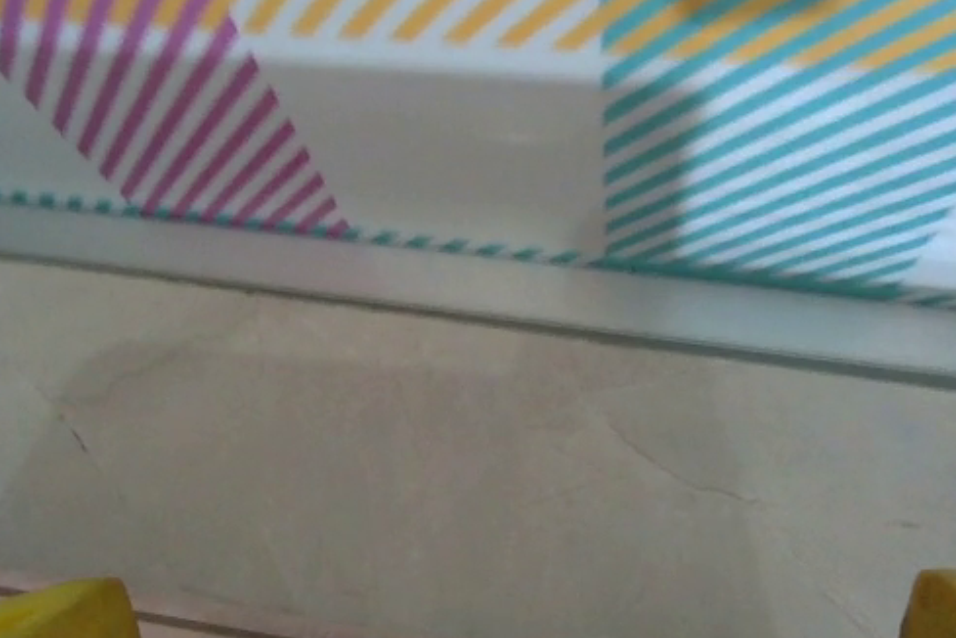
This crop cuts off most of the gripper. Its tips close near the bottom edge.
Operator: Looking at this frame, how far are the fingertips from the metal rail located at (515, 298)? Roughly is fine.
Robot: 15 centimeters
